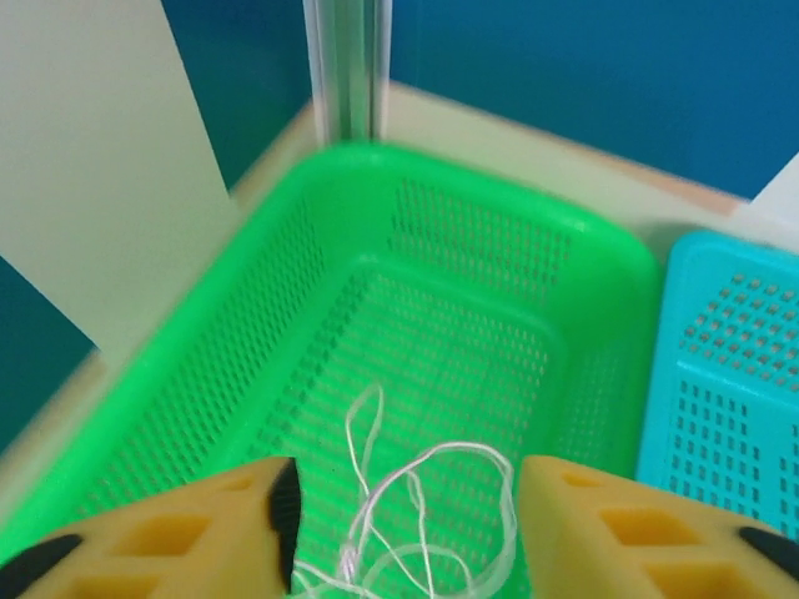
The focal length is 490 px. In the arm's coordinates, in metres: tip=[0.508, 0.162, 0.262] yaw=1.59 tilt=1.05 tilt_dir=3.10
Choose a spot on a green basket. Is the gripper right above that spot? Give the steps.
Green basket: pixel (426, 277)
Where the gripper would land: (375, 581)
Gap right in the picture ≈ 0.036 m
Gap up in the picture ≈ 0.214 m
Picture right, in the arm's axes = (cos(yaw), sin(yaw)) = (cos(1.59), sin(1.59)) = (-0.019, 1.000)
Picture up, in the arm's axes = (-sin(yaw), cos(yaw)) = (-1.000, -0.019)
Move = gap right × picture right + gap up × picture up = 0.036 × (-0.019, 1.000) + 0.214 × (-1.000, -0.019) = (-0.215, 0.032) m
Target = tip + move = (0.508, 0.162) + (-0.215, 0.032) = (0.293, 0.194) m
Distance to move = √((-0.215)² + 0.032²) = 0.217 m
Lined up (within 0.02 m)? 0.217 ≥ 0.02, so no
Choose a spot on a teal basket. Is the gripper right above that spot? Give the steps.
Teal basket: pixel (719, 446)
Where the gripper would land: (375, 581)
Gap right in the picture ≈ 0.240 m
Gap up in the picture ≈ 0.080 m
Picture right, in the arm's axes = (cos(yaw), sin(yaw)) = (cos(1.59), sin(1.59)) = (-0.019, 1.000)
Picture up, in the arm's axes = (-sin(yaw), cos(yaw)) = (-1.000, -0.019)
Move = gap right × picture right + gap up × picture up = 0.240 × (-0.019, 1.000) + 0.080 × (-1.000, -0.019) = (-0.085, 0.238) m
Target = tip + move = (0.508, 0.162) + (-0.085, 0.238) = (0.423, 0.400) m
Distance to move = √((-0.085)² + 0.238²) = 0.253 m
Lined up (within 0.02 m)? 0.253 ≥ 0.02, so no
